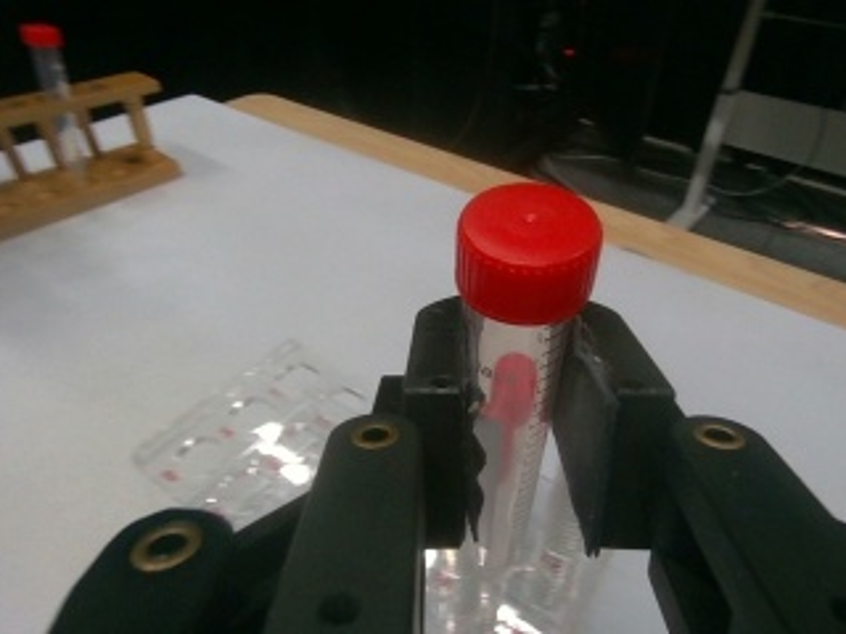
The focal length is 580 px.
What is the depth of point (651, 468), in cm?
7.5
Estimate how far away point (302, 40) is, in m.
1.61
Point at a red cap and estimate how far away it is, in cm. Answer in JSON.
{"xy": [530, 228], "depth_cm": 6.8}
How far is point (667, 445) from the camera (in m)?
0.07
